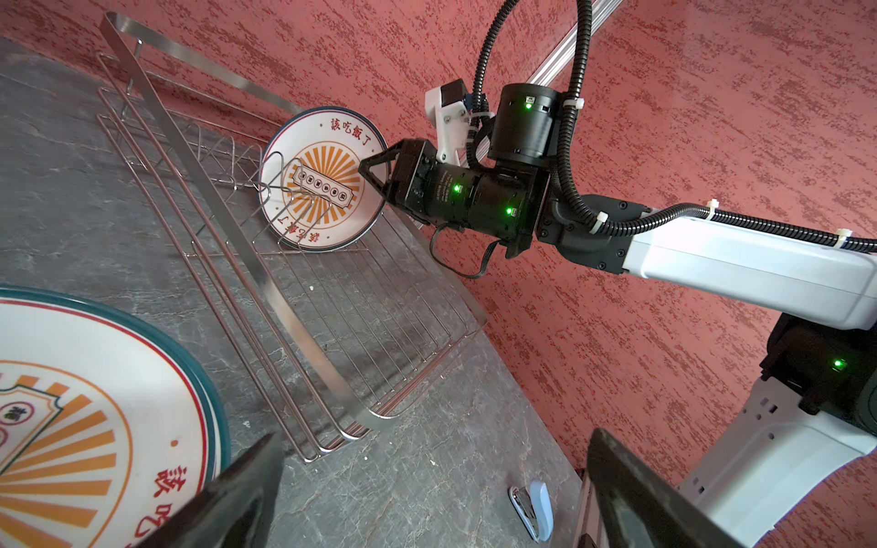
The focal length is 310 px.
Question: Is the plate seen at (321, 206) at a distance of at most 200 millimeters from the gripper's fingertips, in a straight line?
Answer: No.

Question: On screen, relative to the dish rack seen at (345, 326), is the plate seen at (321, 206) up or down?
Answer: Up.

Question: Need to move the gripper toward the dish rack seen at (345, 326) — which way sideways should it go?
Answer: Left.

